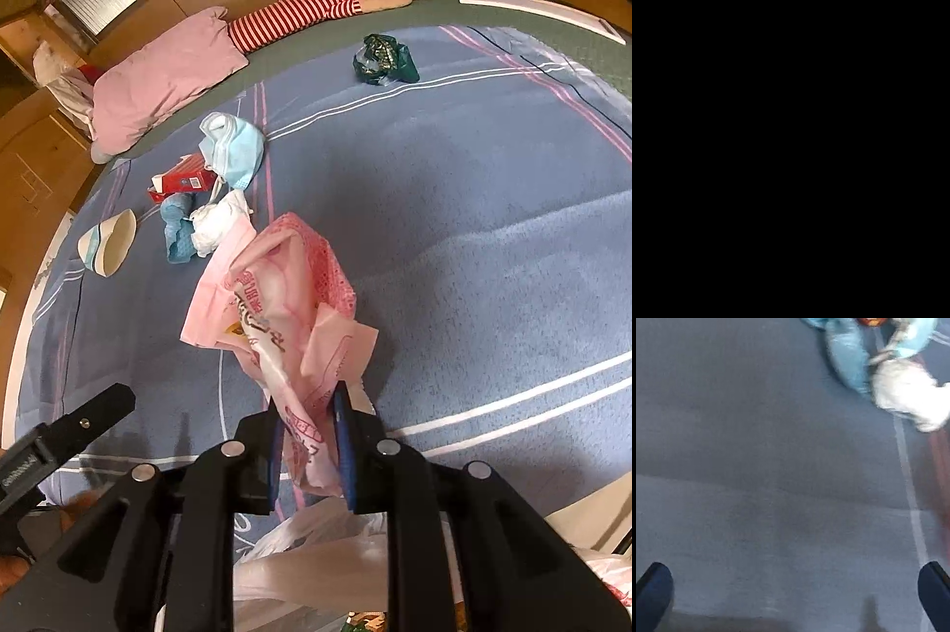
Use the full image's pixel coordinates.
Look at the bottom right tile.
Tell me how far into the scene the blue cloth at (841, 338) sits, measured from the camera. Measure in inches. Round it.
That's 8 inches.
Which has the larger distance to the camera, the point at (883, 416) or the blue blanket at (655, 437)?
Probably the point at (883, 416).
The crumpled white tissue at (912, 392) vs the point at (828, 529): is the first one nearer the camera?
no
Along the viewing direction, how far away is the point at (641, 630) in inches? Round it.
Close to 3 inches.
Estimate the real-world distance between the point at (828, 529) and the blue blanket at (655, 437). Measure in inches. Round it.
That's roughly 4 inches.
which of the point at (887, 467) and the point at (745, 545) does the camera see from farther away
The point at (887, 467) is farther.
depth from camera for the point at (750, 587)
Measure in inches. Round it.
About 5 inches.
